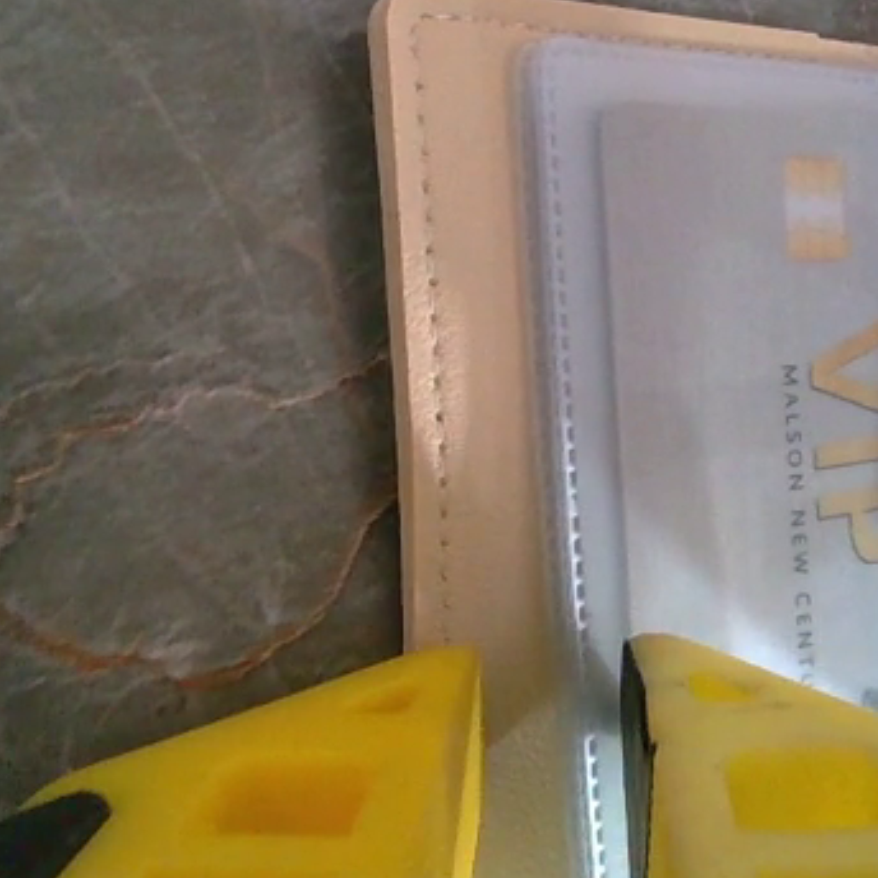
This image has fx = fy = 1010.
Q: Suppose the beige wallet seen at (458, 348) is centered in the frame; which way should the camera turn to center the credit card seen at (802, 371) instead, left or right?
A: right
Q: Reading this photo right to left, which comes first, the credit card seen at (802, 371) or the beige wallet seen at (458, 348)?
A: the credit card
